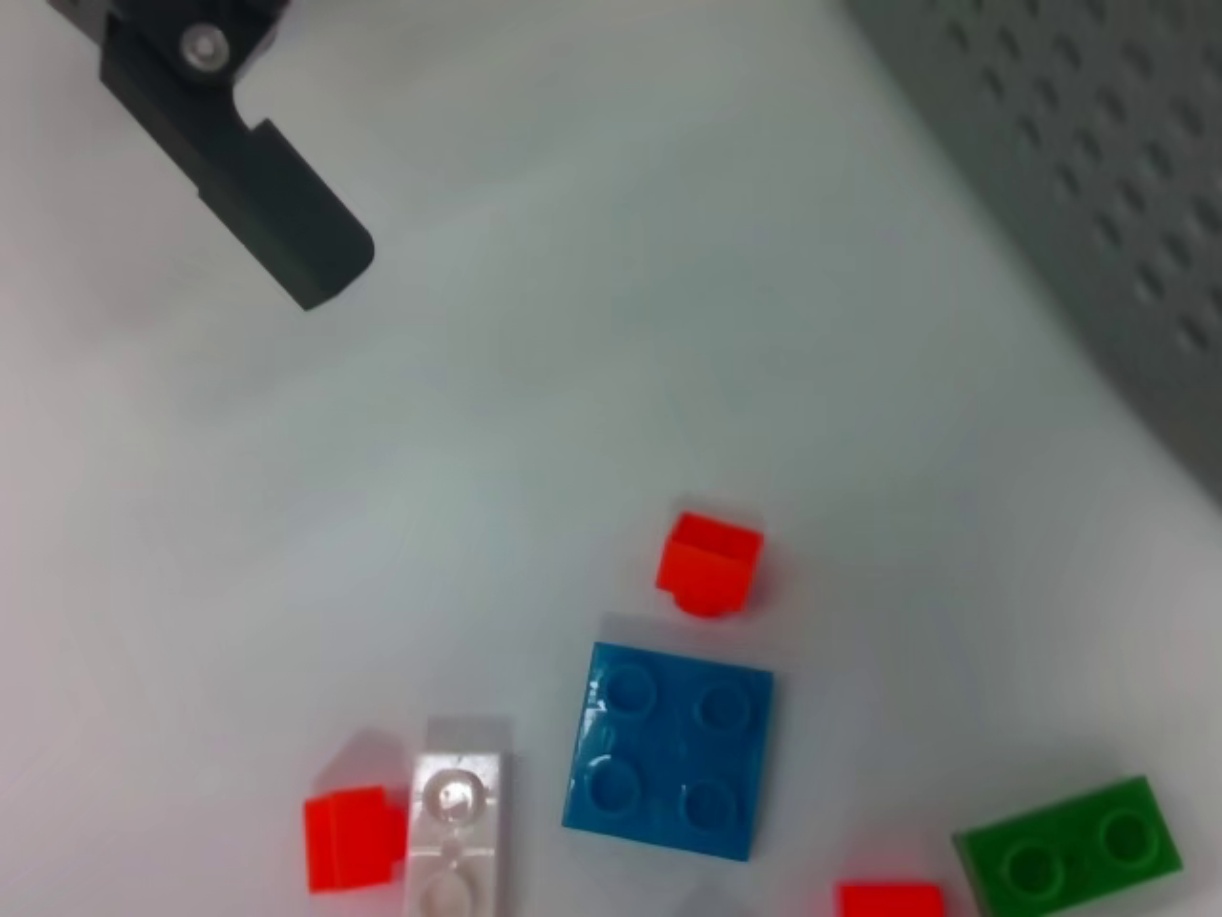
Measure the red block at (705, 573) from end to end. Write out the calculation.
Real span: about 1.7 cm
Endpoints: (694, 613), (721, 522)
Span in the image = sqrt((721 - 694)^2 + (613 - 522)^2) = 95 px
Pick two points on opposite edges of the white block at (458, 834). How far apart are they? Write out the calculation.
Real span: about 1.5 cm
Endpoints: (410, 833), (500, 836)
Span in the image = sqrt((500 - 410)^2 + (836 - 833)^2) = 90 px
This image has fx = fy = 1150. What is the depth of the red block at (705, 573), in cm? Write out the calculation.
Depth = focal length * real span / span in the image = 1150 * 1.7 / 95 = 20.6 cm
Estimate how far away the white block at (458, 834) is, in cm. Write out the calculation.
Depth = focal length * real span / span in the image = 1150 * 1.5 / 90 = 19.2 cm
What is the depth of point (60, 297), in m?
0.229
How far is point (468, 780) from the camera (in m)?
0.198
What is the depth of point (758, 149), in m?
0.228
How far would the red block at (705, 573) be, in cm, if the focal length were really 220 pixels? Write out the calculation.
Depth = focal length * real span / span in the image = 220 * 1.7 / 95 = 3.9 cm
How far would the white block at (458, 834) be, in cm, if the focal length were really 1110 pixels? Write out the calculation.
Depth = focal length * real span / span in the image = 1110 * 1.5 / 90 = 18.5 cm
